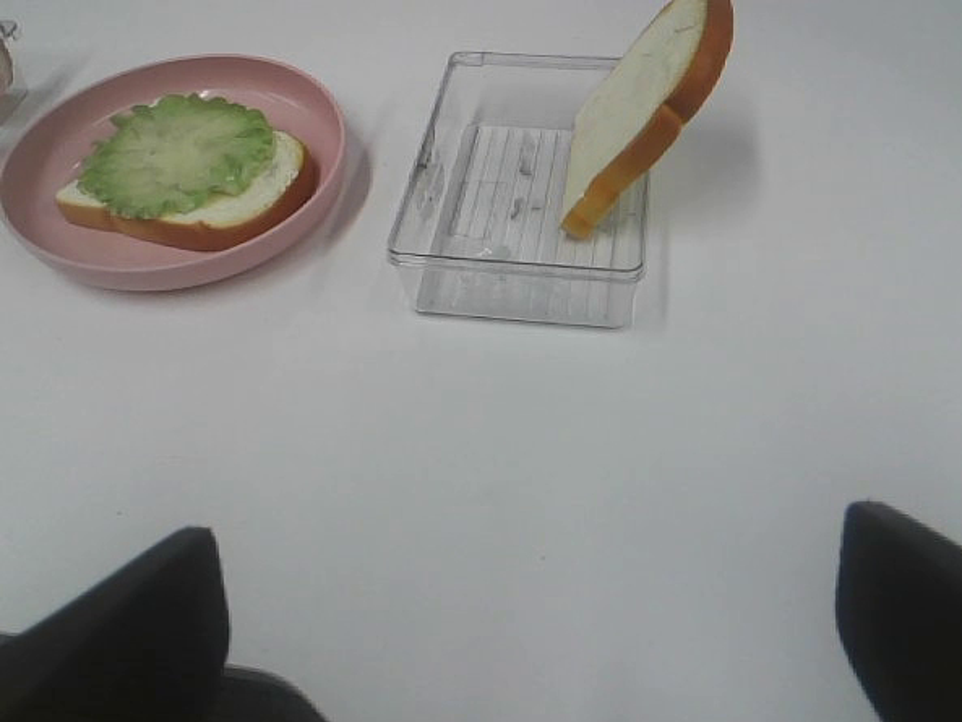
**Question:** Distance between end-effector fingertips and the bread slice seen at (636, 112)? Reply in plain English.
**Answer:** The bread slice seen at (636, 112) sits 357 mm from the gripper's fingertips.

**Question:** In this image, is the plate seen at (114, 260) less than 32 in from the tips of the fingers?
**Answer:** yes

